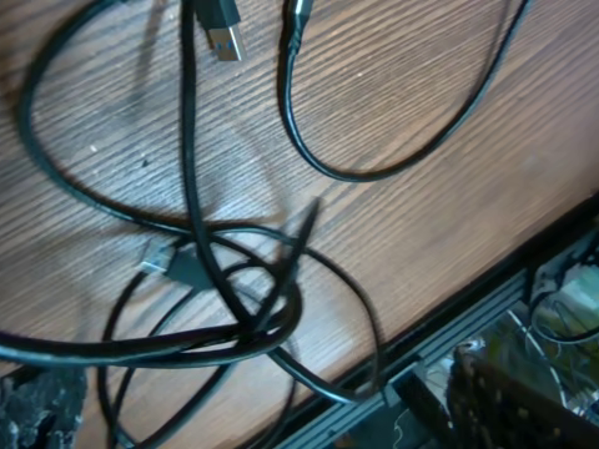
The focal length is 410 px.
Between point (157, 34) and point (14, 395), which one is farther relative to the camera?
point (157, 34)

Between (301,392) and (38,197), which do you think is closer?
(38,197)

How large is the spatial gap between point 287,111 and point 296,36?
33 mm

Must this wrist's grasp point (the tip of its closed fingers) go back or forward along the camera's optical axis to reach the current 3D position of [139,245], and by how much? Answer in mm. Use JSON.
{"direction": "forward", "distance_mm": 95}

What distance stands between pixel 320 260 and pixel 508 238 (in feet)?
0.691

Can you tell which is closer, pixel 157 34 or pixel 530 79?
pixel 157 34

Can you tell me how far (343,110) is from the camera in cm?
20.9

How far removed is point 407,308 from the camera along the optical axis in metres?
0.354

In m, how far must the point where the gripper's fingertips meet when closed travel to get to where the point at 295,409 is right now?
0.283

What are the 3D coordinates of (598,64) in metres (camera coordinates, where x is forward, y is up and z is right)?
(0.300, 0.114, 0.211)

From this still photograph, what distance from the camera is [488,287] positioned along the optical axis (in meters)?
0.383

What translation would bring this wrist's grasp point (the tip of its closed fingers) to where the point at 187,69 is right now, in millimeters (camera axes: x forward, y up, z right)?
(64, 96, -37)

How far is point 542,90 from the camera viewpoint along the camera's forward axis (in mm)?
284

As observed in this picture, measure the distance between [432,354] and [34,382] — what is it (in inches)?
14.52

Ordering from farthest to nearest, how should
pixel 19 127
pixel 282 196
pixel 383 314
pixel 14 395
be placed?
pixel 383 314
pixel 282 196
pixel 19 127
pixel 14 395

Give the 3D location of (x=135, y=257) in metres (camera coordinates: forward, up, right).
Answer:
(0.193, -0.016, -0.080)

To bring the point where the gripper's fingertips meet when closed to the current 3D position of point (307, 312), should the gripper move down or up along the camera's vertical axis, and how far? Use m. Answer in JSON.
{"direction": "down", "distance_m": 0.028}

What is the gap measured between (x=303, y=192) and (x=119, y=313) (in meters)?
0.117

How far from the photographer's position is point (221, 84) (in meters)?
0.169

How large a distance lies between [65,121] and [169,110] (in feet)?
0.129

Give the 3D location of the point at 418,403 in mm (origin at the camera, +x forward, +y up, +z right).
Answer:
(369, -161, 106)

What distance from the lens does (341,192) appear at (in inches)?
9.44

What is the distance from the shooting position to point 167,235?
195 millimetres

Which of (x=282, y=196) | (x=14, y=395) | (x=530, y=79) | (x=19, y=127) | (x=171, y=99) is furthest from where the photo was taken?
(x=530, y=79)

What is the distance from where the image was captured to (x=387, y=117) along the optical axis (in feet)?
0.744

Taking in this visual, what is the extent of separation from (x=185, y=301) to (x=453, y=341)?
0.278 meters

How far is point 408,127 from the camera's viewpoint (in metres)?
0.240
